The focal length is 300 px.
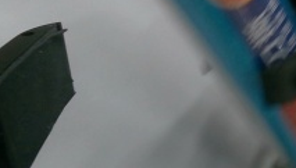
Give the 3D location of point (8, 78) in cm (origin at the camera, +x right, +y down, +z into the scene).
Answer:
(-3.1, -0.1, 7.0)

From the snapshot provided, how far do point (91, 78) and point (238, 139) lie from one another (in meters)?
0.178

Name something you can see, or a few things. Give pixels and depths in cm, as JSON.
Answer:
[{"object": "tube", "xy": [245, 19], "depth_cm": 14.6}]

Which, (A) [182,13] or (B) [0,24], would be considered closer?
(A) [182,13]

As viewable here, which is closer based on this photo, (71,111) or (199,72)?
(71,111)

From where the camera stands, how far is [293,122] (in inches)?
6.64

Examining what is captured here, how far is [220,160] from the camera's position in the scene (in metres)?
0.297

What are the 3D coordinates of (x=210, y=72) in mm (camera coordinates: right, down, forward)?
(80, -14, 377)

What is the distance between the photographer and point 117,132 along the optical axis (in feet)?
0.812

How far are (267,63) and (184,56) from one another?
211 mm

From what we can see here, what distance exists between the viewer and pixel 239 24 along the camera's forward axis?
0.147 metres

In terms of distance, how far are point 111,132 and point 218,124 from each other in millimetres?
136

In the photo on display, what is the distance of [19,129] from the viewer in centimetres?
7.6

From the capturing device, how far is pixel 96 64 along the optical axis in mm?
275

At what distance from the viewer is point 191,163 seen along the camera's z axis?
27.4 centimetres

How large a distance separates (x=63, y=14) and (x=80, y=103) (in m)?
0.095

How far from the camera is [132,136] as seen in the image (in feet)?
0.834
